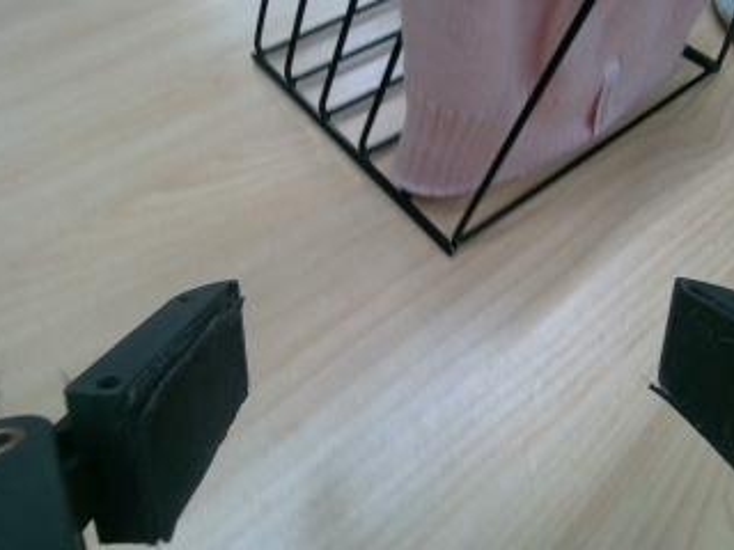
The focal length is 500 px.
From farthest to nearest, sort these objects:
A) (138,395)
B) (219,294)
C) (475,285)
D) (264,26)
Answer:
(264,26) > (475,285) > (219,294) > (138,395)

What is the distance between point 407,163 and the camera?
19.4 cm

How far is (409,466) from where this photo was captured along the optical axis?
159 millimetres

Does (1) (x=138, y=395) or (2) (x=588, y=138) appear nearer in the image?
(1) (x=138, y=395)

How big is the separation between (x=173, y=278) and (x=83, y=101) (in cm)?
12.2

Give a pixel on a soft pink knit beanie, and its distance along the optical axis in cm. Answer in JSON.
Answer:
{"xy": [498, 79], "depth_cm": 16.2}

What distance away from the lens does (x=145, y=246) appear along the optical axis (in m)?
0.208

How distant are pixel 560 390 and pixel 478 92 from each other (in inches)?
4.16

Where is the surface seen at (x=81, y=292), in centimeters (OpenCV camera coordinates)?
(-11.0, 0.7, 19.9)

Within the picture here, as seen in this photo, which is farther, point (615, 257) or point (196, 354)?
point (615, 257)

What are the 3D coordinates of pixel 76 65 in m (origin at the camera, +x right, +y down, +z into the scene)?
(-0.152, -0.111, 0.271)

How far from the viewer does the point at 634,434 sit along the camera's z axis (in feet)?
0.522

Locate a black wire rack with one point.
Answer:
(510, 173)

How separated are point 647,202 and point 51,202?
258mm

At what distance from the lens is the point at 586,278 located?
19.1cm

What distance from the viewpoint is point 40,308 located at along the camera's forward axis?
0.196 metres

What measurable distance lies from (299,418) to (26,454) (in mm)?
113

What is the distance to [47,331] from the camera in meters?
0.191

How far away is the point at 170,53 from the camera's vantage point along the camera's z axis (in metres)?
0.274
